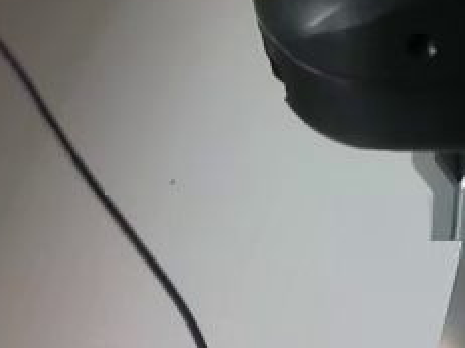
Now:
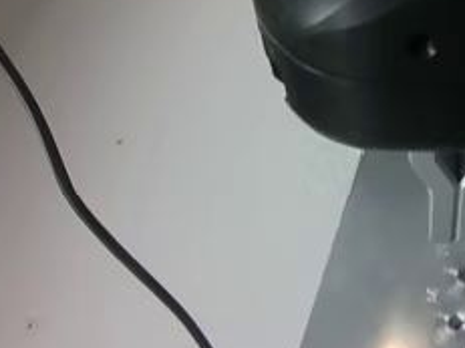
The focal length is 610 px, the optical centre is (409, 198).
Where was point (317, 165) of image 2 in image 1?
[403, 334]
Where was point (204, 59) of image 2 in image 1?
[299, 218]
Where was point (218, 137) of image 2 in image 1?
[316, 298]
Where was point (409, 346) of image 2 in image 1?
out of view
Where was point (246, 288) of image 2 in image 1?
out of view
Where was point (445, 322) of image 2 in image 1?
out of view
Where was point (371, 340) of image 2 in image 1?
out of view
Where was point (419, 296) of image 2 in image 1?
out of view
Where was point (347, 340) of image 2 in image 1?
out of view
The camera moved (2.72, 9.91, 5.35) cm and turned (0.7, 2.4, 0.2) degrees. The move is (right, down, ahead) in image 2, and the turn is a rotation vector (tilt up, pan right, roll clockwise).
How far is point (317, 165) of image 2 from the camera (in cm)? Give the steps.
In image 1: (403, 334)
Lens distortion: small
Corrected for the turn = (403, 334) rotated by (-0.7, -2.4, -0.2) degrees = (378, 342)
Disparity in y = 342 − 165 = 177 px
Pixels from centre = 342 − 198 = 144 px
Depth = (focal length × move down − pixels from centre × move ahead) ÷ disparity = (610 × 9.91 − 144 × 5.35) ÷ 177 = (6045.1 − 770.4) ÷ 177 = 5274.7 ÷ 177 = 29.8 cm
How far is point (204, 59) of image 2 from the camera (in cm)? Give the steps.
In image 1: (299, 218)
Lens distortion: small
Corrected for the turn = (299, 218) rotated by (-0.7, -2.4, -0.2) degrees = (272, 226)
Disparity in y = 226 − 59 = 167 px
Pixels from centre = 226 − 198 = 28 px
Depth = (focal length × move down − pixels from centre × move ahead) ÷ disparity = (610 × 9.91 − 28 × 5.35) ÷ 167 = (6045.1 − 149.8) ÷ 167 = 5895.3 ÷ 167 = 35.3 cm
